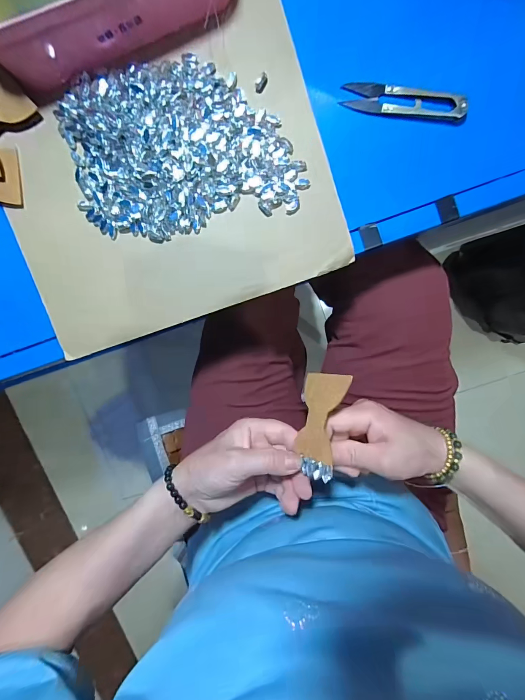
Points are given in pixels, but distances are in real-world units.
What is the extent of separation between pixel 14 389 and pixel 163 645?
5.178ft

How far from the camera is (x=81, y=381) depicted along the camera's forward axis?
99.3 cm

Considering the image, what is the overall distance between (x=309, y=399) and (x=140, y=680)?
208 millimetres

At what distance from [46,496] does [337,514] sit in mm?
1195

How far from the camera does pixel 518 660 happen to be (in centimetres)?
17.0

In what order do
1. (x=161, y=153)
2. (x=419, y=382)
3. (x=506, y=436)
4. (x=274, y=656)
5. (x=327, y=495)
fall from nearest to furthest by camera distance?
(x=274, y=656) → (x=161, y=153) → (x=327, y=495) → (x=419, y=382) → (x=506, y=436)

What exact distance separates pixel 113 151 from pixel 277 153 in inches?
5.53

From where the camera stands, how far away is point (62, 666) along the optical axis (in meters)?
0.222

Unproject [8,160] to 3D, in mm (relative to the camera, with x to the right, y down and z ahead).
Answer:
(-227, -170, 281)

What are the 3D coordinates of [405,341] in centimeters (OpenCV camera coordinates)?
(16.9, -1.0, 37.2)

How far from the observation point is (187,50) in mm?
263

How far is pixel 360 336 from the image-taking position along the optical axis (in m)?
0.367

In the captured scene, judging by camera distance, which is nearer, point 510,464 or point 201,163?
point 201,163

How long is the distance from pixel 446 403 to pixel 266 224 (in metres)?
0.291

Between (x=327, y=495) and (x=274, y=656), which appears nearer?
(x=274, y=656)

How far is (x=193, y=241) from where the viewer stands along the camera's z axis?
0.947ft

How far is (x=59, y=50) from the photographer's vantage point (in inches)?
9.61

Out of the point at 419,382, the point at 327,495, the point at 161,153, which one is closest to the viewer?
the point at 161,153

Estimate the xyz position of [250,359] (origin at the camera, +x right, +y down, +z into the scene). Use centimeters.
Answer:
(-1.6, 1.2, 40.1)

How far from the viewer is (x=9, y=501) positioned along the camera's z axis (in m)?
1.074

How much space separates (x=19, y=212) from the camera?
0.948 ft

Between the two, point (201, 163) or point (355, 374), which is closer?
point (201, 163)

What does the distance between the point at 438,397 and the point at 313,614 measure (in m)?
0.265
